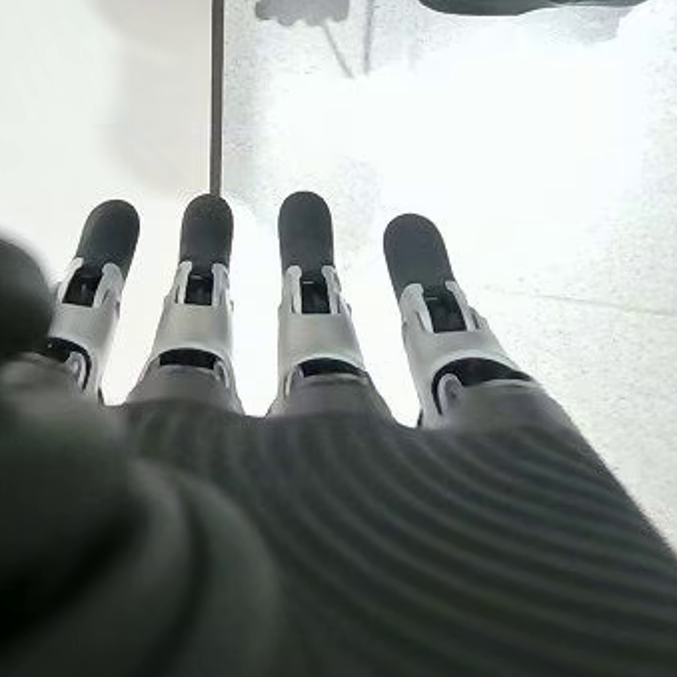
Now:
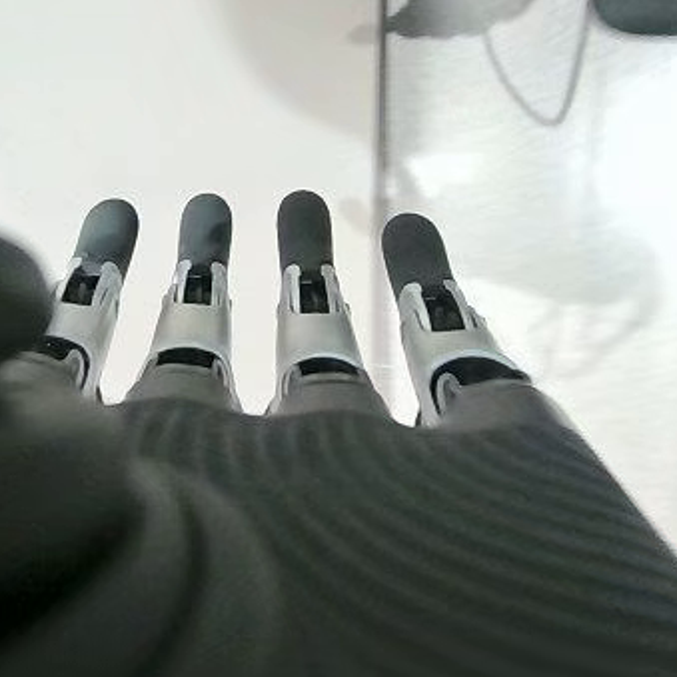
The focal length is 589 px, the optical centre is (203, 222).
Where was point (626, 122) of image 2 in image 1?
[439, 94]
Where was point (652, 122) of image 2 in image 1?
[461, 94]
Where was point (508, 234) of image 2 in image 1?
[337, 201]
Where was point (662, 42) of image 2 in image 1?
[470, 18]
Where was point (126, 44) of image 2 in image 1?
out of view
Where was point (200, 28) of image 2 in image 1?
out of view
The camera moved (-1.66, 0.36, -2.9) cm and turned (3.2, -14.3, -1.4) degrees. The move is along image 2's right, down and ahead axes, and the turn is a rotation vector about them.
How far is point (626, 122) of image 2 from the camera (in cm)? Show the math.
Match in image 1: (439, 94)
Lens distortion: small
With the camera's turn undone = (439, 94) rotated by (-3.2, 14.3, 1.4) degrees = (632, 120)
Parallax in x = 632 - 626 = 6 px, too small to triangulate
Depth: about 46.1 cm
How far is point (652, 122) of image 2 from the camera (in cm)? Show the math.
Match in image 1: (461, 94)
Lens distortion: small
With the camera's turn undone = (461, 94) rotated by (-3.2, 14.3, 1.4) degrees = (661, 120)
Parallax in x = 661 - 652 = 9 px, too small to triangulate
Depth: about 45.3 cm
